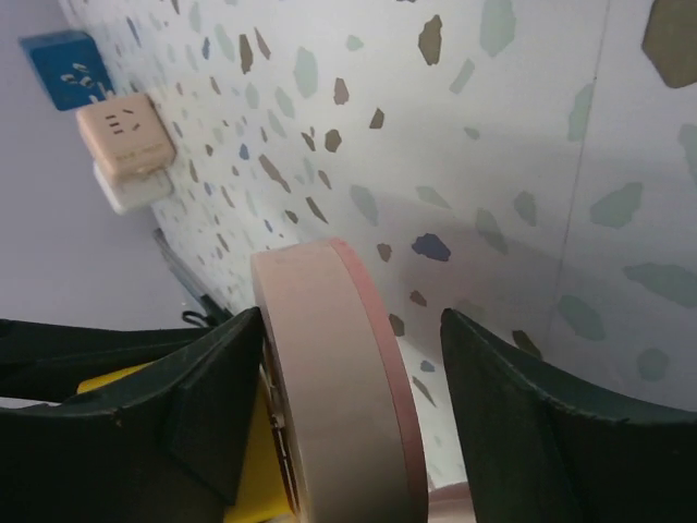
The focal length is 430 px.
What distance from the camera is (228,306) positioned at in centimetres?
51.4

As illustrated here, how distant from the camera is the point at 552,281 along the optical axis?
0.122 m

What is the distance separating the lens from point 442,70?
0.118 metres

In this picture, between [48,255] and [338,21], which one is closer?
[338,21]

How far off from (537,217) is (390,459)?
73 millimetres

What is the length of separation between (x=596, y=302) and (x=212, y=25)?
0.213 meters

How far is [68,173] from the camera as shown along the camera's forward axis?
579 mm

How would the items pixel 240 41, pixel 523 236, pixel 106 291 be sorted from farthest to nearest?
pixel 106 291, pixel 240 41, pixel 523 236

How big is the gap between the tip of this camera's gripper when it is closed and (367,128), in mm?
69

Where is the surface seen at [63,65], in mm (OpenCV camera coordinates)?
(-294, -203, 424)

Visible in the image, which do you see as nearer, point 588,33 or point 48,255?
point 588,33

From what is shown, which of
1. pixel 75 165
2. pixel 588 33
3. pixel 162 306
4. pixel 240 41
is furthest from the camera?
pixel 162 306

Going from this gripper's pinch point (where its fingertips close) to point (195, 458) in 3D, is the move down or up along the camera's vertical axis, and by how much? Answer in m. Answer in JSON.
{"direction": "down", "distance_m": 0.020}

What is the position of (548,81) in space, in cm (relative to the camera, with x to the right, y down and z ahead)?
(4.4, -4.3, 9.7)

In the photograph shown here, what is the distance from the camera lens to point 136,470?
0.063 m

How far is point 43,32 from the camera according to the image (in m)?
0.500

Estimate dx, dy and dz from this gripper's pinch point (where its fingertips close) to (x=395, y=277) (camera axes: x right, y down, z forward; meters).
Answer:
(0.018, -0.014, 0.038)

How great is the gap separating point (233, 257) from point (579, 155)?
0.329 meters

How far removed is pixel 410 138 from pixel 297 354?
81mm

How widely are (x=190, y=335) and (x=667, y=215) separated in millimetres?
146

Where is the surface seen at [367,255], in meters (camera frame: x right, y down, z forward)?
(0.005, -0.006, 0.198)

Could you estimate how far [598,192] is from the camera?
0.100 meters

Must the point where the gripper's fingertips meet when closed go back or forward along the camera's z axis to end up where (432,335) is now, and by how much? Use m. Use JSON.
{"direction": "forward", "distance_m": 0.036}

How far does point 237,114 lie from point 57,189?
1.590 feet

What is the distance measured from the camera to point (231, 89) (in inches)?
9.05

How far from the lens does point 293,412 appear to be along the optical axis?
0.092m

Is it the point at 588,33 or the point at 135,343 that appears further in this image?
the point at 135,343
